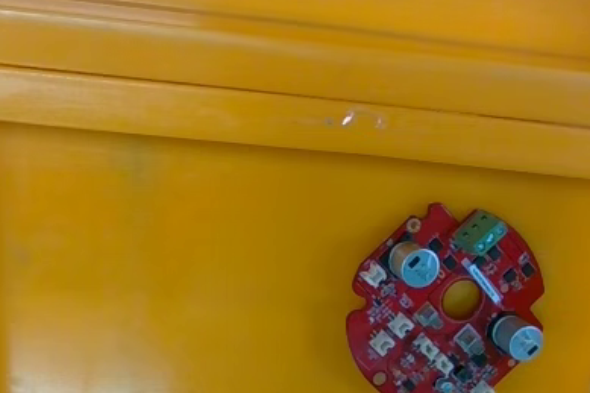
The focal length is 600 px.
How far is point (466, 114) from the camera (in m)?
0.17
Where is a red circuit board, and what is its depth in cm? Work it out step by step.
Pixel: (511, 272)
Opposite edges: (370, 382), (518, 234)
Size in pixels = √((518 - 370)² + (382 - 234)²) = 209 px
Real size ≈ 9.0 cm
Depth = focal length × real size / size in pixels = 600 × 9.0 / 209 = 25.8 cm
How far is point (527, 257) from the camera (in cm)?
25.9
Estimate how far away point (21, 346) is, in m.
0.27
